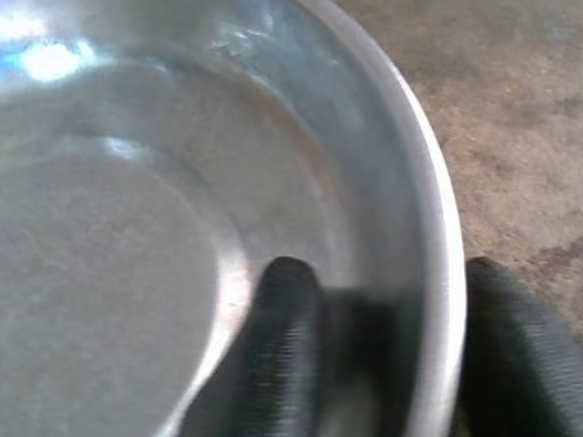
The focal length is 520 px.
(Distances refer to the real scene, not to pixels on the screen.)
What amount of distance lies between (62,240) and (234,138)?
0.160 ft

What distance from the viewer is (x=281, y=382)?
0.213 feet

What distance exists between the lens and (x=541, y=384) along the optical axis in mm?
61

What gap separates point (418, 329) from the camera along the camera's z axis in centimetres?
7.7

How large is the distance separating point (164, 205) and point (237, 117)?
0.030 meters

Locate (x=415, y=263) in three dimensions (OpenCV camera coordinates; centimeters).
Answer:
(2.1, 0.8, 8.7)

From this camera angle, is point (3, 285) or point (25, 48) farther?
point (25, 48)

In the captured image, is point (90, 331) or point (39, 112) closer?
point (90, 331)

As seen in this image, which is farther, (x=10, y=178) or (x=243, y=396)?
(x=10, y=178)

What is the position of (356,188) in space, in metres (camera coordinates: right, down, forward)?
(0.015, -0.007, 0.115)

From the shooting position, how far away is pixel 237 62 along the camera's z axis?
140mm

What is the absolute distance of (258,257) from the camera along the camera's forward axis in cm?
12.2

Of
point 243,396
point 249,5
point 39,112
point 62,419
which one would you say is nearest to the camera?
point 243,396

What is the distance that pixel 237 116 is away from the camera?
140 mm

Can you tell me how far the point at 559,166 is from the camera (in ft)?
0.385

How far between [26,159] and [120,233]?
40 millimetres

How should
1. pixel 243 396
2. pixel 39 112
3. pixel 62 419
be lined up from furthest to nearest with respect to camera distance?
1. pixel 39 112
2. pixel 62 419
3. pixel 243 396

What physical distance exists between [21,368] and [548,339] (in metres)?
0.105

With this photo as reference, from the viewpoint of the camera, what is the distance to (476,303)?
0.080 metres

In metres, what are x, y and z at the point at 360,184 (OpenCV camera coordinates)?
(0.015, -0.007, 0.114)

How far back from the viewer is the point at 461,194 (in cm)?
11.6

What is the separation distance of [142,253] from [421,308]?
0.073 meters

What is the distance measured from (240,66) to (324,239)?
5.4 centimetres
